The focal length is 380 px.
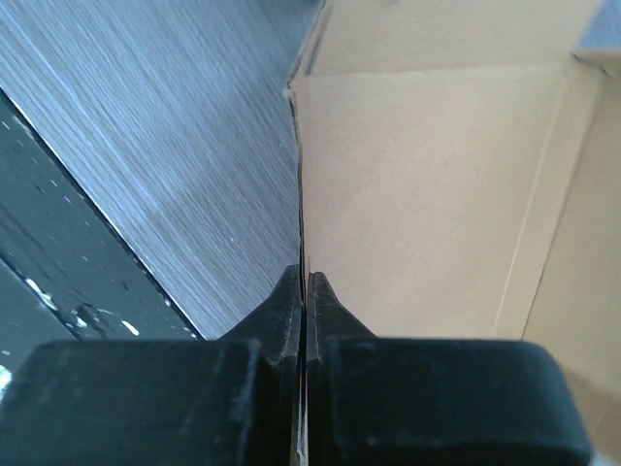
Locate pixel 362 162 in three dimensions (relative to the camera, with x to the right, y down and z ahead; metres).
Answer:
(0.038, -0.053, 0.289)

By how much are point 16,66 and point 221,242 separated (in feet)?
0.520

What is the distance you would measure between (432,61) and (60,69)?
246 millimetres

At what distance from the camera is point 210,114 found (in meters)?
0.254

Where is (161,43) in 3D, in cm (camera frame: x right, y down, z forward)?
(-9.6, -12.1, 24.0)

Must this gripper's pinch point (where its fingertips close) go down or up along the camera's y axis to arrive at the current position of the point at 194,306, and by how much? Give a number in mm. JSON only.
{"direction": "down", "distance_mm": 35}

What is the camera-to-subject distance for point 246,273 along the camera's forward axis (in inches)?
10.93

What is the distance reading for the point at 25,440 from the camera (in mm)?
29

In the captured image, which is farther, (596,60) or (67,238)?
(596,60)

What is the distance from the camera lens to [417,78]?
279 millimetres

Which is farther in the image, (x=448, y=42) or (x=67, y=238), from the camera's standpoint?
(x=448, y=42)

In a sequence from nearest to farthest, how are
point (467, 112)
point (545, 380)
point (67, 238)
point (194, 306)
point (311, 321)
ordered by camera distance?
point (545, 380)
point (311, 321)
point (67, 238)
point (194, 306)
point (467, 112)

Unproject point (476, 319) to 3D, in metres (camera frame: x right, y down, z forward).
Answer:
(0.144, 0.076, 0.329)

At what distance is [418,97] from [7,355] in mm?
331

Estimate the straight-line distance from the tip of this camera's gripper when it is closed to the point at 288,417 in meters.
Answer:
0.086

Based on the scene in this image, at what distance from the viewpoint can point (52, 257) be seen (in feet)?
0.789

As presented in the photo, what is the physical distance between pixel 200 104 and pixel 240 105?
0.026 m

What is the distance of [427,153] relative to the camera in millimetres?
296

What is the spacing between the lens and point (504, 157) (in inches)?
11.99

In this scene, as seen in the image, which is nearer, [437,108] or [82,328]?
[82,328]

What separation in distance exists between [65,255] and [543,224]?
36.2cm

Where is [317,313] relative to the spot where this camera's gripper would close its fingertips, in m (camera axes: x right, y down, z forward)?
(0.004, 0.003, -0.052)

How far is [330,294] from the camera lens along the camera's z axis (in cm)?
11.4

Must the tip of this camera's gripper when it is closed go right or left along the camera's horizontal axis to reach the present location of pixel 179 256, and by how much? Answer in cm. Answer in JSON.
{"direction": "left", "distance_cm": 8.9}

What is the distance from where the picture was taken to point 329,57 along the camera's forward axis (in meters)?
0.269

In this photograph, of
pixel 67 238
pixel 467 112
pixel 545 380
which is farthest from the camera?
pixel 467 112

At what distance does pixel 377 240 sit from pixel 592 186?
0.559ft
